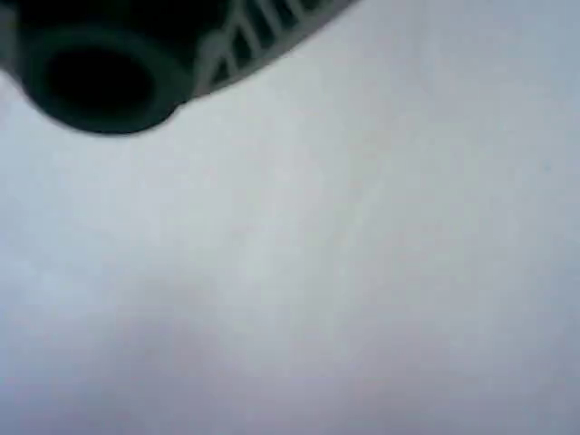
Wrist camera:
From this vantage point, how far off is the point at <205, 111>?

The camera depth at the point at <205, 111> is 17.7 centimeters.

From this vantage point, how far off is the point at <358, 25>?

The camera depth at the point at <358, 25> is 16.3 centimeters.

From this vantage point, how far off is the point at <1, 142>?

The camera depth at the point at <1, 142> is 18.5 centimeters.

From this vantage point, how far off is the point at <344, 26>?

The camera depth at the point at <344, 26> is 16.3 centimeters.

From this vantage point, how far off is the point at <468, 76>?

The camera depth at the point at <468, 76> is 16.7 centimeters.

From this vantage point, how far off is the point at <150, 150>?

The camera depth at the point at <150, 150> is 18.4 centimeters.

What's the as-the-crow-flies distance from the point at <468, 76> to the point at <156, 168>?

The point at <468, 76> and the point at <156, 168> are 14.0 centimeters apart.

